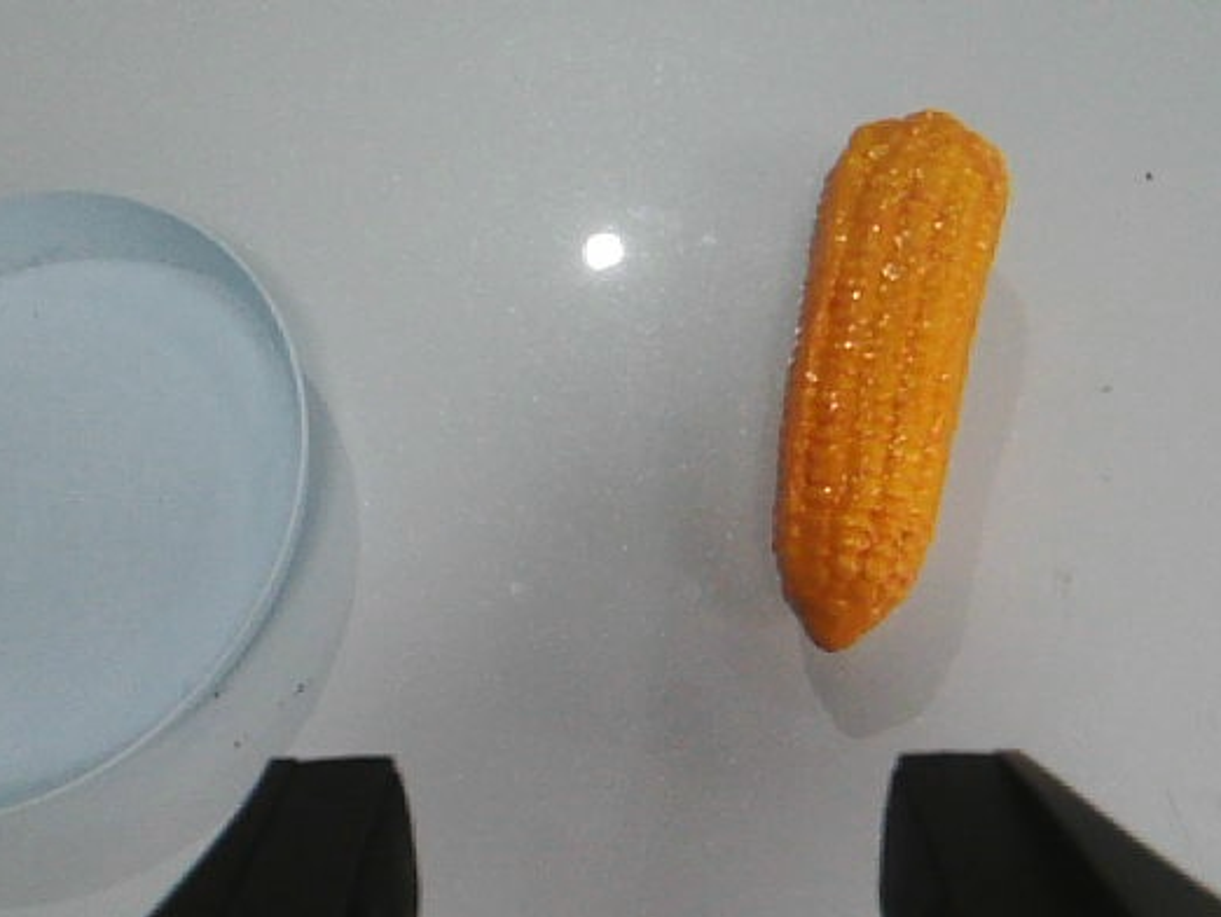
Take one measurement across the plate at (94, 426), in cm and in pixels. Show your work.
Real size ~ 17.6 cm
Opposite edges: (93, 195), (93, 770)
Size in the image = 770 - 195 = 575 px
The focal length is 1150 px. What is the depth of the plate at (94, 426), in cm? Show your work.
Depth = focal length * real size / size in the image = 1150 * 17.6 / 575 = 35.2 cm
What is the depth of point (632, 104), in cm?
35.4
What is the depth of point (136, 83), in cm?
38.4
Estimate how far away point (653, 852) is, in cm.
28.6
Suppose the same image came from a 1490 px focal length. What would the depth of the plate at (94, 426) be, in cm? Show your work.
Depth = focal length * real size / size in the image = 1490 * 17.6 / 575 = 45.6 cm
